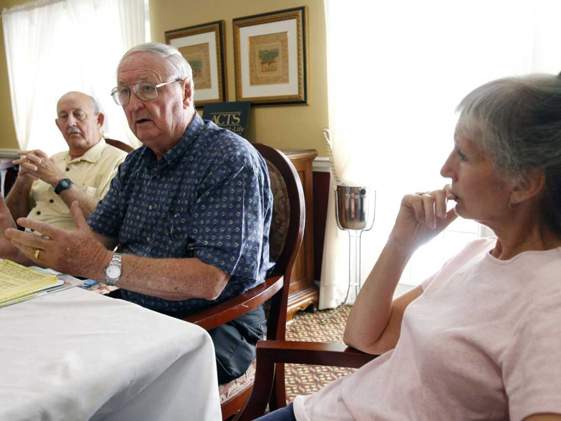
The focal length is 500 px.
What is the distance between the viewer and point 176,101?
61.9 inches

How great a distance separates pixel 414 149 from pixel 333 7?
1.00 metres

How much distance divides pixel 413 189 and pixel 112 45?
2.94 meters

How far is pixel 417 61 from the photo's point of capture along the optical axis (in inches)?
110

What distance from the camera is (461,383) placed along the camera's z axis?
796mm

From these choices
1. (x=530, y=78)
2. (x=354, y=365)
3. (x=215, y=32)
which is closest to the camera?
(x=530, y=78)

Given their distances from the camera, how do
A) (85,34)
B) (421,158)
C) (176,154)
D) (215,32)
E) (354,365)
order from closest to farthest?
(354,365) → (176,154) → (421,158) → (215,32) → (85,34)

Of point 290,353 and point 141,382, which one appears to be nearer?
point 141,382

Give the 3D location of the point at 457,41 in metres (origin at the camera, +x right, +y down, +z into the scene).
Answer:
(0.95, -0.90, 2.66)

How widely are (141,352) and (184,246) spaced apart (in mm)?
650

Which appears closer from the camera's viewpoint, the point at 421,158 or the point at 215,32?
the point at 421,158

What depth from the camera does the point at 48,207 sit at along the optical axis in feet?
8.22

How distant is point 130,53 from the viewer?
1579mm

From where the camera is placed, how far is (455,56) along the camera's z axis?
2.67m

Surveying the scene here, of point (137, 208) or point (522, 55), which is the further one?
point (522, 55)

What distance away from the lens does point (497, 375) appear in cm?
76

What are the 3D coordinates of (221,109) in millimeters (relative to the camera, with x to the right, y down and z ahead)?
(-439, -753, 3734)

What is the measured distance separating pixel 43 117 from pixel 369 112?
358 cm

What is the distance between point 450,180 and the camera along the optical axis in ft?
8.55

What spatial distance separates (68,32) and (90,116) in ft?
8.47

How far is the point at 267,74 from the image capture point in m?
3.50

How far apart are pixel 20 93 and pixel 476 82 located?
4533mm

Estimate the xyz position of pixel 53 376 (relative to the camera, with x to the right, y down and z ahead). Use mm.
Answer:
(-341, 250, 756)
